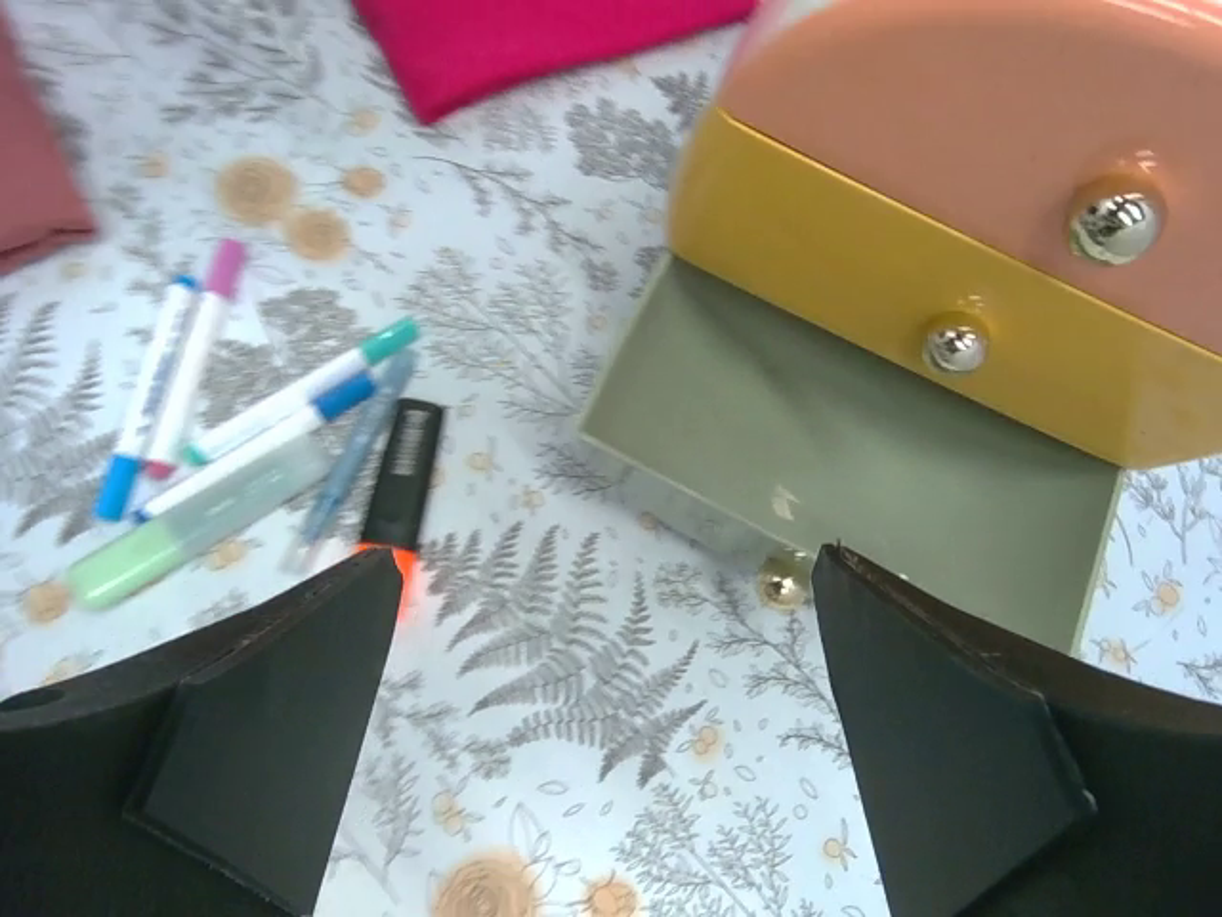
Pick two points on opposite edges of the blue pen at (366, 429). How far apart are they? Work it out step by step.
Real span: about 11.9 cm
Edge pixels: (290, 569), (411, 350)
Span in pixels = sqrt((411 - 290)^2 + (569 - 350)^2) = 250 px
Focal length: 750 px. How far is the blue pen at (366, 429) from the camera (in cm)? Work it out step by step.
Depth = focal length * real span / span in pixels = 750 * 11.9 / 250 = 35.7 cm
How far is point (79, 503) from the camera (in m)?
0.342
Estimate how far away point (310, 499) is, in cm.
35.7
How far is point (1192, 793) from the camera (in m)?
0.053
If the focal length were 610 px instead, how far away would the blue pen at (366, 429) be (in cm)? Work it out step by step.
Depth = focal length * real span / span in pixels = 610 * 11.9 / 250 = 29.0 cm
